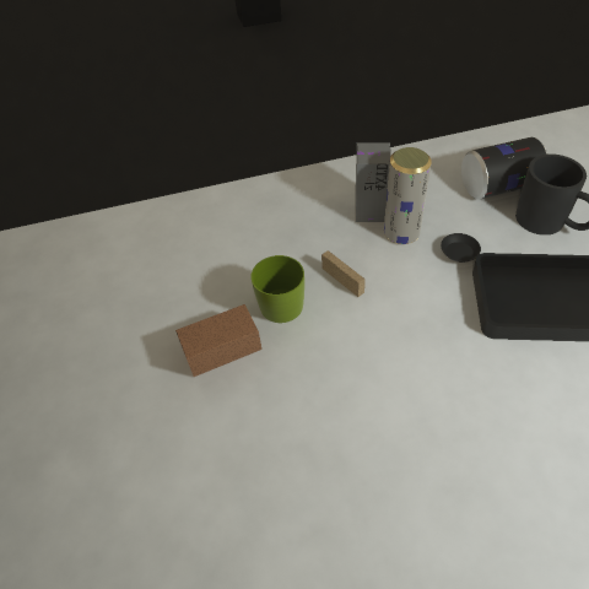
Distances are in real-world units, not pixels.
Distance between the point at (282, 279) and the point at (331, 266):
2.7 in
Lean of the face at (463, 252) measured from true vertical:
90 degrees
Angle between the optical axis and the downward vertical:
39 degrees
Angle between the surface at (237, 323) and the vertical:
90 degrees
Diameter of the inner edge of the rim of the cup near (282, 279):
2.4 in
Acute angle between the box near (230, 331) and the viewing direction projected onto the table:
71 degrees
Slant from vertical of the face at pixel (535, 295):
90 degrees
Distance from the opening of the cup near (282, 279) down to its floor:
2.3 in
